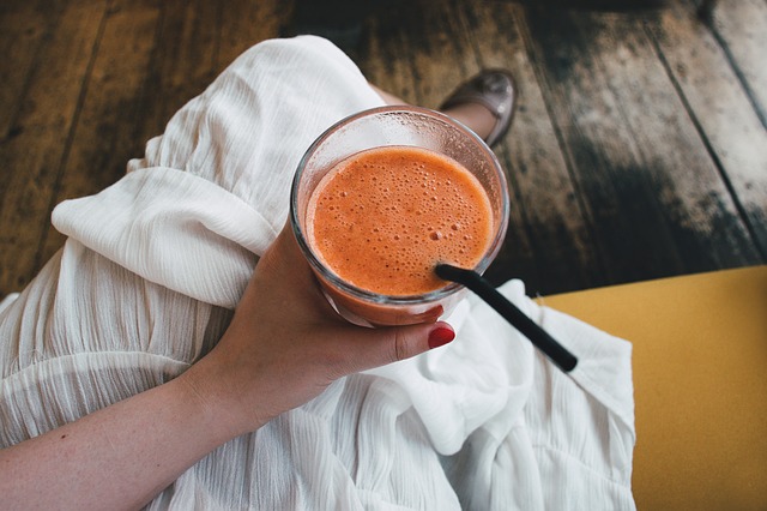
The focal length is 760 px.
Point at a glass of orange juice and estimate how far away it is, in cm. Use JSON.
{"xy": [398, 211], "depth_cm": 33.7}
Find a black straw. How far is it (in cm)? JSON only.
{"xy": [509, 313], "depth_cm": 28.7}
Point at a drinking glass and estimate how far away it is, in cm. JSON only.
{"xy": [379, 137], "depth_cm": 35.5}
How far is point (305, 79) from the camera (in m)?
0.424
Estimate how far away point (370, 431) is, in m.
0.368
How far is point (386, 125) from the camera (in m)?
0.352
